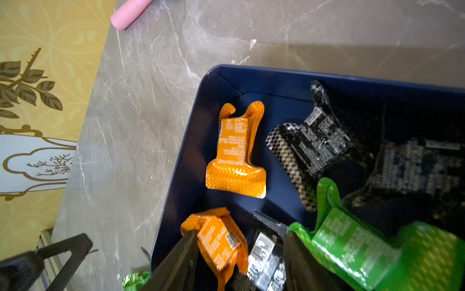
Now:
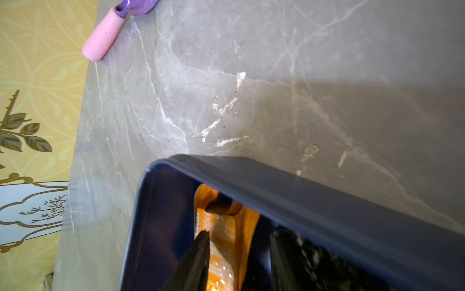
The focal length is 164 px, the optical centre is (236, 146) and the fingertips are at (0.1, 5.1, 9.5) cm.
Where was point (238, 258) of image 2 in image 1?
[248, 142]
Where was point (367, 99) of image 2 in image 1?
[325, 53]
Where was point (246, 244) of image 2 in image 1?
[252, 137]
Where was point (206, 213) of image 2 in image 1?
[228, 120]
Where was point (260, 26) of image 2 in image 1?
[268, 10]
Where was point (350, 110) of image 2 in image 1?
[316, 59]
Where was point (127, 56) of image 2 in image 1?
[154, 27]
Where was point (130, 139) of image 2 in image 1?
[155, 92]
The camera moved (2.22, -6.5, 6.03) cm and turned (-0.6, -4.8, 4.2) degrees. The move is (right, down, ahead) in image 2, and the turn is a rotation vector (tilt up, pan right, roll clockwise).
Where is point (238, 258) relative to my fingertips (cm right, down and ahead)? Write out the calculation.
In image 1: (248, 142)
Lens distortion: small
With the camera's turn undone = (248, 142) rotated by (0.6, 4.8, -4.2) degrees = (262, 139)
Disparity in y = 139 - 258 = -119 px
Pixels from centre = 139 - 146 = -7 px
Depth = (focal length × move down - pixels from centre × move ahead) / disparity = (164 × (-6.5) - (-7) × 6.03) / (-119) = (-1066 - (-42.21)) / (-119) = -1023.79 / (-119) = 8.6 cm
Right of the camera ≈ 0.1 cm
Down from the camera ≈ 5.5 cm
From the fingertips = (right, down, depth) - fingertips = (0.1, 5.5, 8.6) - (0.1, 5.1, 9.5) = (0.0, 0.4, -0.9) cm
Between the fingers? yes
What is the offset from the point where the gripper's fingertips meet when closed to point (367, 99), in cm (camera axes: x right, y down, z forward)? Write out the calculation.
In image 1: (325, 53)
Lens distortion: small, but non-square pixels can throw off triangulation
Depth ≈ 8.1 cm
Right of the camera = (x - centre x) × depth / focal length = (367 - 236) × 8.1 / 164 = 6.5 cm
Down from the camera = (y - centre y) × depth / focal length = (99 - 146) × 8.1 / 164 = -2.3 cm
From the fingertips = (right, down, depth) - fingertips = (6.5, -2.3, 8.1) - (0.1, 5.1, 9.5) = (6.4, -7.4, -1.4) cm
Between the fingers? no
